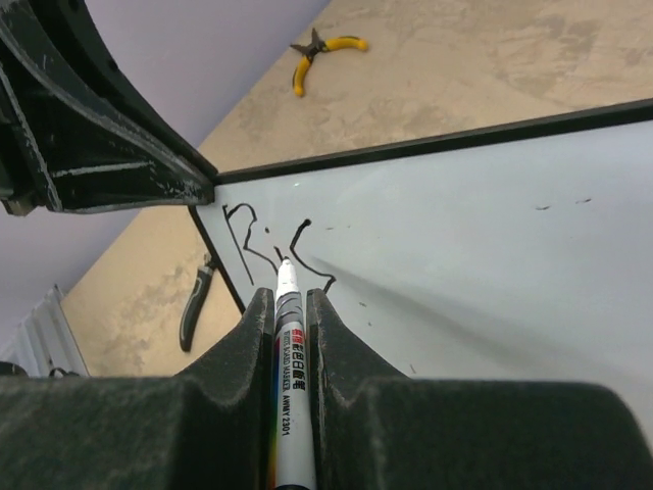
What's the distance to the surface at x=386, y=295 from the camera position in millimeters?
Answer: 222 mm
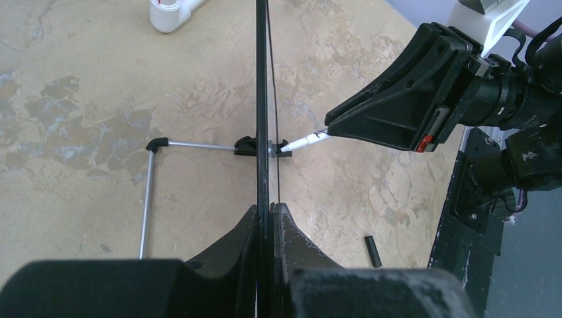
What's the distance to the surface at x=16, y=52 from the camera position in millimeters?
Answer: 304 mm
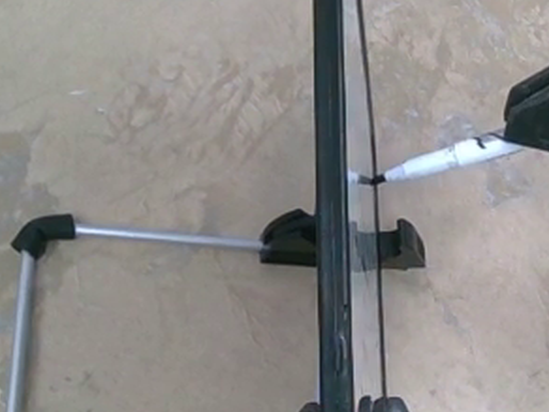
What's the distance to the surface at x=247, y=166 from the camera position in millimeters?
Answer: 379 mm
